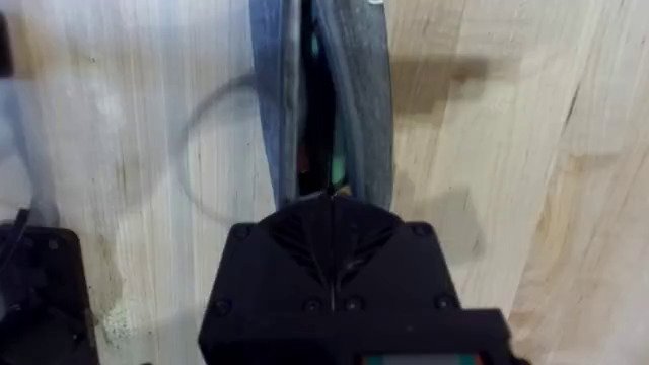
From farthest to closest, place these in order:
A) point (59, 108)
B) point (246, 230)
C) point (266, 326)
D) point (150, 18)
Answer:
point (59, 108) > point (150, 18) > point (246, 230) > point (266, 326)

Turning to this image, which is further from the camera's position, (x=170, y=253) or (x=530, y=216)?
(x=170, y=253)

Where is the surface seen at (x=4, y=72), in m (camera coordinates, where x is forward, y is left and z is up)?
(0.271, 0.237, 0.077)

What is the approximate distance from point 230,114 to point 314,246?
0.17 metres

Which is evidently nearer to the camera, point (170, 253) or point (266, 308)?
point (266, 308)

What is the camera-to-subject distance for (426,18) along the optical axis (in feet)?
0.82

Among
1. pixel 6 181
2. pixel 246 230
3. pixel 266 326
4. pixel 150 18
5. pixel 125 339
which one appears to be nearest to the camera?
pixel 266 326

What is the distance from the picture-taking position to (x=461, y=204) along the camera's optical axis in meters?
0.30

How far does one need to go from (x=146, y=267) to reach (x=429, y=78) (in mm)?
282

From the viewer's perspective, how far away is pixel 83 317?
335 mm

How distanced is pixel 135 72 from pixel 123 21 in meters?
0.03

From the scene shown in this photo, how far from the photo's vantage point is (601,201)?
0.29 metres

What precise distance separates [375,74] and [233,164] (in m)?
0.14

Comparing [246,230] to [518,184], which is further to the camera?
[518,184]

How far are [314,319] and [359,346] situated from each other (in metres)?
0.01

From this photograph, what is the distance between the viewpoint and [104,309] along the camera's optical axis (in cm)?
34.2

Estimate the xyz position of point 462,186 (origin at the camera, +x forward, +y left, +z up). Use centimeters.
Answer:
(29.1, -10.5, -0.7)

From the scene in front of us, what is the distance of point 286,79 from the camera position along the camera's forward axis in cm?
18.7

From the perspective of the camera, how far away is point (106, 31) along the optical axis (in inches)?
10.24

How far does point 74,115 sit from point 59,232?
10.3 centimetres

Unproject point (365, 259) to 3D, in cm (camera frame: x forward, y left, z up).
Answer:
(13.2, -1.3, -2.9)

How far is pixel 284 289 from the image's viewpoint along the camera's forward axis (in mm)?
119

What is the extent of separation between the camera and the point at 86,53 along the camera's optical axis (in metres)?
0.27
